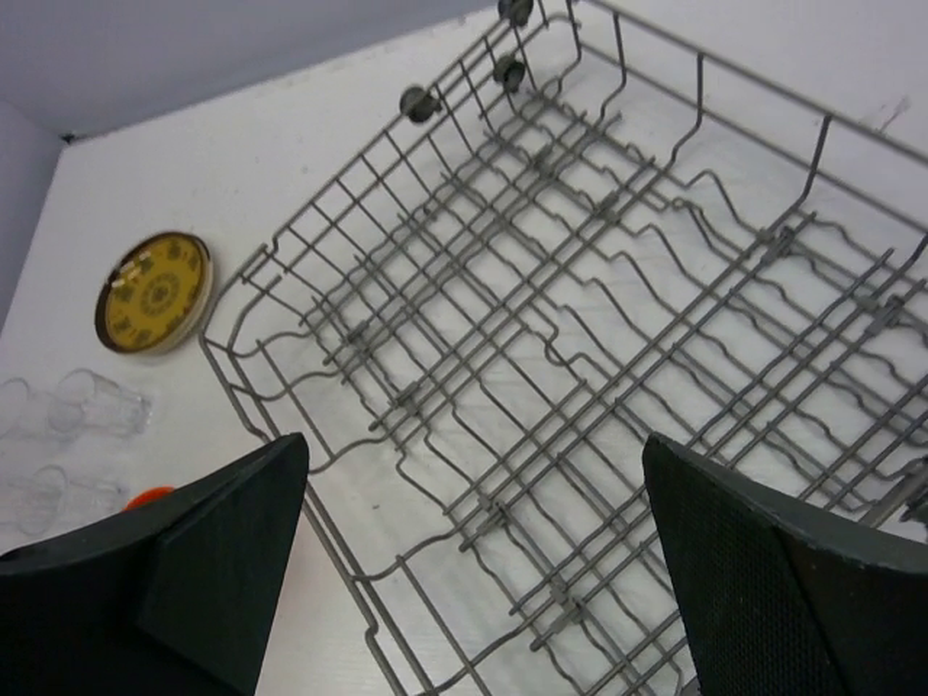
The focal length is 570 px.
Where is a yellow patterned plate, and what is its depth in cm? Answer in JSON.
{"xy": [152, 300], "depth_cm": 63.4}
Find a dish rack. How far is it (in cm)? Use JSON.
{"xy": [603, 238], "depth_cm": 47.4}
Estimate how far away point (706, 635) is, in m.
0.105
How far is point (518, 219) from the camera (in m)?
0.510
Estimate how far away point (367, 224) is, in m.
0.575
